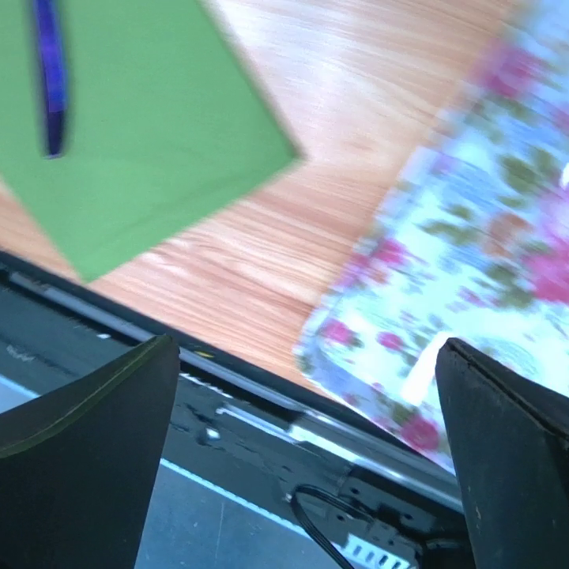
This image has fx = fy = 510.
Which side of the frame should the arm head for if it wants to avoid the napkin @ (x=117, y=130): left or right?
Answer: Right.
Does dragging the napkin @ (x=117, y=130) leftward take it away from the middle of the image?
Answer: Yes.
